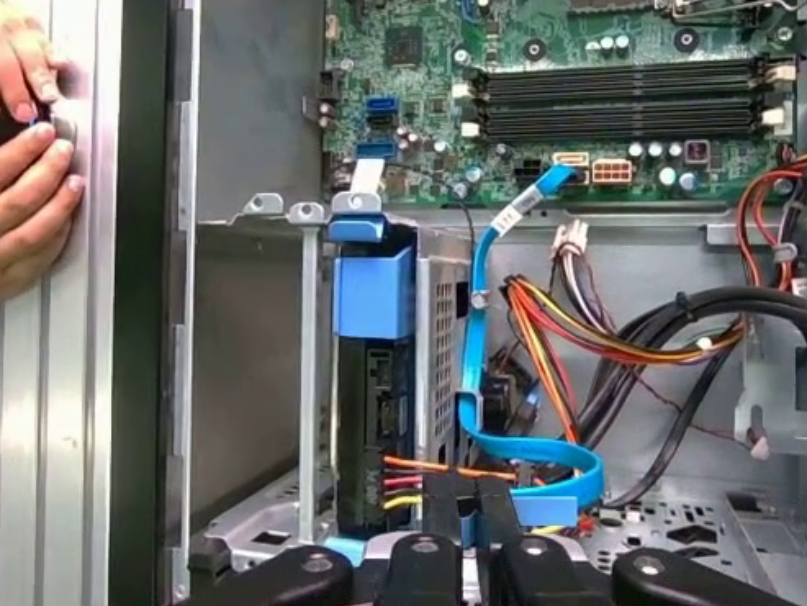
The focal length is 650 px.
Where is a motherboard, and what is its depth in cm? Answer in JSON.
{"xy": [541, 7], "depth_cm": 33.9}
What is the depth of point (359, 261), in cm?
21.3
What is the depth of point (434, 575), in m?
0.100
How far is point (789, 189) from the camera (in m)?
0.303
